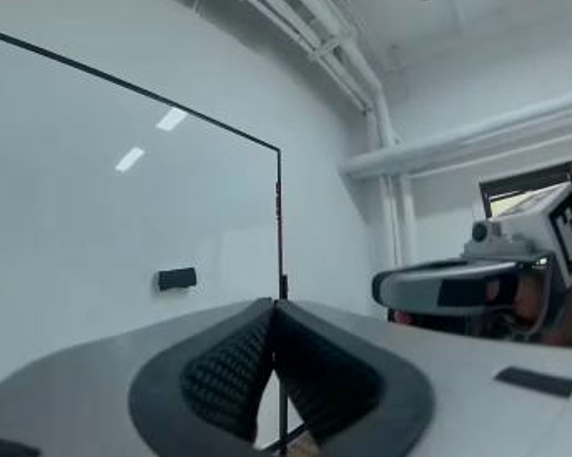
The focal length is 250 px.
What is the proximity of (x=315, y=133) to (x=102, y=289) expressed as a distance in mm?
1905

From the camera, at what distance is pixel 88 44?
68.6 centimetres

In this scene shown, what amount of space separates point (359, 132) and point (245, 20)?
1.661m

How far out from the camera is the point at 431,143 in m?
1.754

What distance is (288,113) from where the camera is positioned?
5.764 ft

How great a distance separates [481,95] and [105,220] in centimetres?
283.4

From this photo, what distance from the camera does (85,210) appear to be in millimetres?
531

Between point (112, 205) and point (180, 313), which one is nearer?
point (112, 205)

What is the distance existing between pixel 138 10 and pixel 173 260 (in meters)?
1.251

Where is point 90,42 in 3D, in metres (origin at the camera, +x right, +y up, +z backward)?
(-0.835, 0.749, -0.692)

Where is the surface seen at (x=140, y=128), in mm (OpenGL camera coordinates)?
(-441, 287, -642)

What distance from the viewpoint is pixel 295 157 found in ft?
5.766

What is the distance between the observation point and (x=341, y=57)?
2009 millimetres

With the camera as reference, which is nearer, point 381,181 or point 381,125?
point 381,125

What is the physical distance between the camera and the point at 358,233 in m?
2.438

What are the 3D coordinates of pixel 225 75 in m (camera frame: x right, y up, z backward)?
(-0.364, 0.907, -1.286)

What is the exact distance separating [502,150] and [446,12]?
56.86 inches

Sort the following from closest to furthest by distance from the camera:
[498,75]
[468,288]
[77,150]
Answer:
[468,288], [77,150], [498,75]

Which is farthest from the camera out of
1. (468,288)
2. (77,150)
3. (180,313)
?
(180,313)

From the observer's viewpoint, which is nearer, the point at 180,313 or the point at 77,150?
the point at 77,150

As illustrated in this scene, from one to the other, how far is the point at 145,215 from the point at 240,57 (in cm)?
133.0

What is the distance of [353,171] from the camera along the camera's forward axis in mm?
2260

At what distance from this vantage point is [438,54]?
197.9cm
